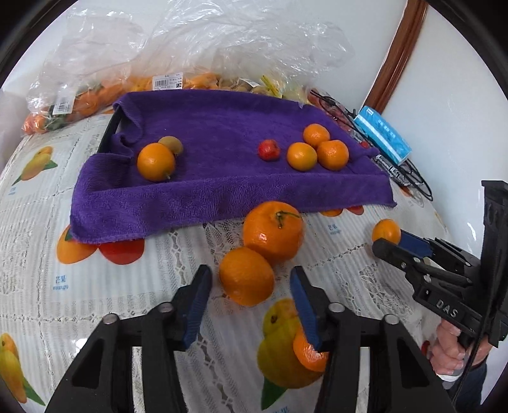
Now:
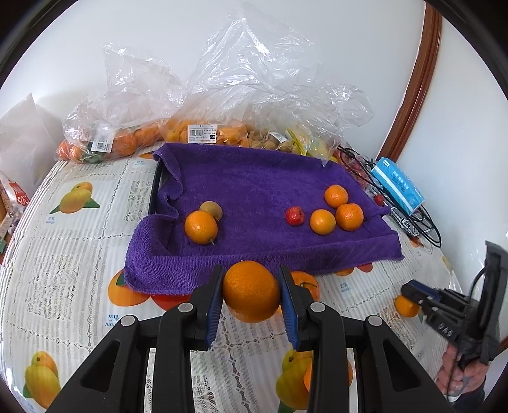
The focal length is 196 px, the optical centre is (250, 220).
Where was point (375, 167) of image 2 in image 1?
[358, 116]
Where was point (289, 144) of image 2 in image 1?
[263, 89]
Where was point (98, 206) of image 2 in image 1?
[56, 165]
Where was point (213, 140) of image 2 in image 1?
[179, 88]
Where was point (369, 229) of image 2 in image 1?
[355, 171]
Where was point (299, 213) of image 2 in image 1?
[273, 146]
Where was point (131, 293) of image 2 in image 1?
[78, 247]
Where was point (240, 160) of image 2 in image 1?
[207, 102]
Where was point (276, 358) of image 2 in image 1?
[253, 318]
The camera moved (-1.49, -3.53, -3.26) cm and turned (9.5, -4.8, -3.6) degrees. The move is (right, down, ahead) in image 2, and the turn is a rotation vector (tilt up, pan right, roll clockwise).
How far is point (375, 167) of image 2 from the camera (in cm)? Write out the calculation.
Match in image 1: (358, 116)
Lens distortion: too large to triangulate
Depth ≈ 41.7 cm
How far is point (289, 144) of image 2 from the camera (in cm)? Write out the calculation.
Match in image 1: (263, 89)
Lens distortion: too large to triangulate
Depth ≈ 37.5 cm
